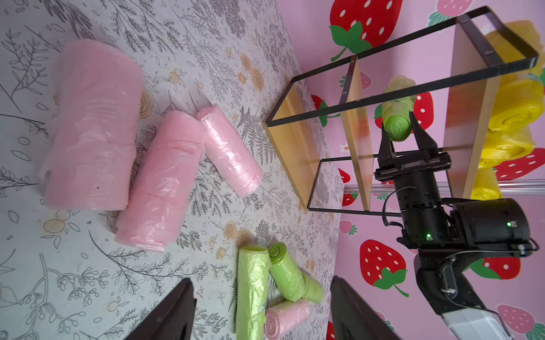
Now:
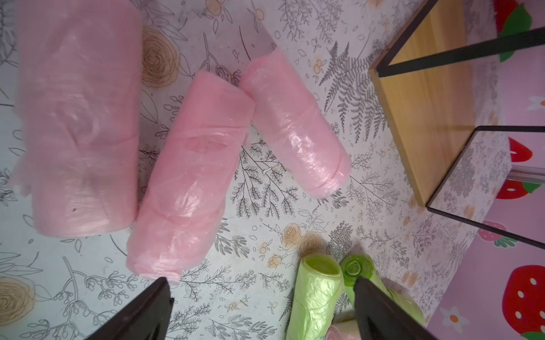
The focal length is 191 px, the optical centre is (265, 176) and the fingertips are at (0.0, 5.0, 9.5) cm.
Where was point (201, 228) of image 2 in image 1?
[179, 209]
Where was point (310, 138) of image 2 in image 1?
[239, 154]
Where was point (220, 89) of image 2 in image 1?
[189, 120]
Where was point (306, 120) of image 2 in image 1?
[236, 144]
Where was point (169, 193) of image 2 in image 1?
[162, 180]
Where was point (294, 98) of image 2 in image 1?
[228, 131]
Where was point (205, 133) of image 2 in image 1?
[181, 144]
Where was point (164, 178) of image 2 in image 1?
[156, 171]
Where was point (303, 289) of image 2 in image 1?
[244, 270]
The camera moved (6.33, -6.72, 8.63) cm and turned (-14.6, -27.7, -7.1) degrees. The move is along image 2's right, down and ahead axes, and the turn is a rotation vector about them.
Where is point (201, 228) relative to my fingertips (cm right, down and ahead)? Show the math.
Match in image 1: (179, 209)
Lens distortion: small
With the camera's turn undone = (179, 209) rotated by (14.6, 27.7, 7.1) degrees = (277, 154)
Parallax in x = 277 − 201 = 76 px
Pixels from centre = 277 − 265 = 12 px
Depth = (focal length × move right − pixels from centre × move ahead) / parallax = (191 × 6.33 − 12 × 8.63) / 76 = (1209.03 − 103.56) / 76 = 1105.47 / 76 = 14.5 cm
Right of the camera ≈ -4.9 cm
Down from the camera ≈ 3.8 cm
Offset = (right, down, depth) − fingertips = (-4.9, 3.8, 14.5) − (0.0, 5.0, 9.5) = (-4.9, -1.2, 5.0) cm
Would closing now pinch that exact spot? no
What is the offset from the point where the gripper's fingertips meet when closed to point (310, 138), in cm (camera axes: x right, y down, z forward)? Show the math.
Match in image 1: (239, 154)
Lens distortion: small
With the camera's turn undone = (239, 154) rotated by (14.6, 27.7, 7.1) degrees = (343, 101)
Parallax in y = 101 − 138 = -37 px
Pixels from centre = 101 − 176 = -75 px
Depth = (focal length × move down − pixels from centre × move ahead) / parallax = (191 × (-6.72) − (-75) × 8.63) / (-37) = (-1283.52 − (-647.25)) / (-37) = -636.27 / (-37) = 17.2 cm
Right of the camera ≈ 4.0 cm
Down from the camera ≈ -3.2 cm
Offset = (right, down, depth) − fingertips = (4.0, -3.2, 17.2) − (0.0, 5.0, 9.5) = (4.0, -8.2, 7.7) cm
Would closing now pinch that exact spot? no
